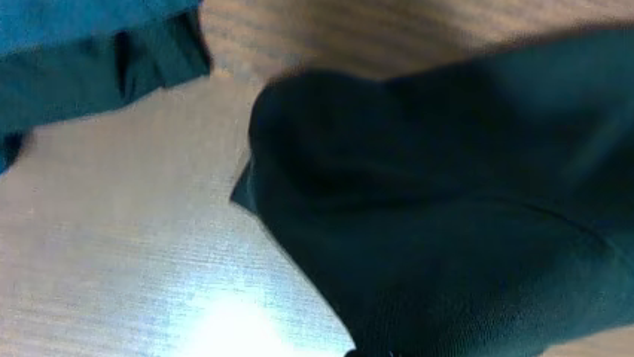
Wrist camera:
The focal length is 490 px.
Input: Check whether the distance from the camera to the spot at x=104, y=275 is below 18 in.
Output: yes
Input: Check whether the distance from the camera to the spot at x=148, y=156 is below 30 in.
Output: yes
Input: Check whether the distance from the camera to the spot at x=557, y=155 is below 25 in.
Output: yes
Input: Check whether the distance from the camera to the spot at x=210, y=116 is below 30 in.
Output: yes
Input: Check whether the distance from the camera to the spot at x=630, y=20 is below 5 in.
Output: no
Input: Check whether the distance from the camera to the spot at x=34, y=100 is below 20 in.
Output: yes
